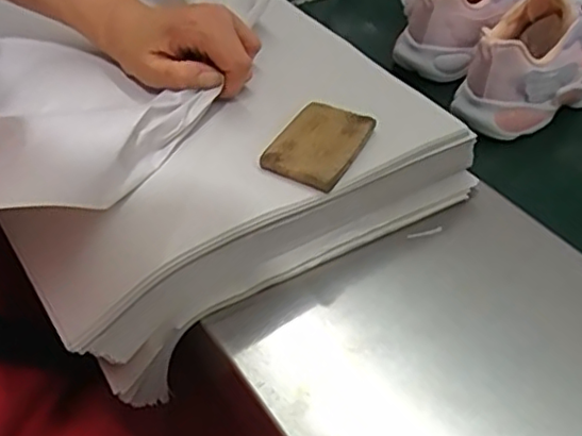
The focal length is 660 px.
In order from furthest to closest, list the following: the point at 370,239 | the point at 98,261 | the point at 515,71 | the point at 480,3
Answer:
the point at 480,3
the point at 515,71
the point at 370,239
the point at 98,261

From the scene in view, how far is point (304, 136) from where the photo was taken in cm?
41.7

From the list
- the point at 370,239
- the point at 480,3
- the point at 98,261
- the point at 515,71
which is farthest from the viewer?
the point at 480,3

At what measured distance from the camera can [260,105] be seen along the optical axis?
1.524 feet

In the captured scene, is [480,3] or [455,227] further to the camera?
[480,3]

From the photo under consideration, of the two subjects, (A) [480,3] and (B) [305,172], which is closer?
(B) [305,172]

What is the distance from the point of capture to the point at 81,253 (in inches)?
14.76

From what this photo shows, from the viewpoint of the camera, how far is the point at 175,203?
0.382m

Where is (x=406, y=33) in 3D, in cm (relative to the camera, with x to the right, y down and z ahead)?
(11.3, -17.9, 63.5)

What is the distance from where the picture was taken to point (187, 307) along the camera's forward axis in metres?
0.379

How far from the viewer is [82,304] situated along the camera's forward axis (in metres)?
0.356

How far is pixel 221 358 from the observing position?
1.235 ft

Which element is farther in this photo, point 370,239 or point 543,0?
point 543,0

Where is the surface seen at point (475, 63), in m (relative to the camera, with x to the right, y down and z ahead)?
(0.155, -0.130, 0.551)

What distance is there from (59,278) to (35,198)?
62 millimetres

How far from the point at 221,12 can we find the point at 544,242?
0.280m

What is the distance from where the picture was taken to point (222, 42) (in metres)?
0.443

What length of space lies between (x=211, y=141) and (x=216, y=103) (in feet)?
0.137

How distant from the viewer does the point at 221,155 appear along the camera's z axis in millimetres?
420

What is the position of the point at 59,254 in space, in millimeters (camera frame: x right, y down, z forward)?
(-133, 21, 379)

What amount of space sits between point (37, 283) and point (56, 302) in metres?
0.024

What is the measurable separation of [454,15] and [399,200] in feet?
0.827

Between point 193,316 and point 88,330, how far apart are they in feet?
0.195
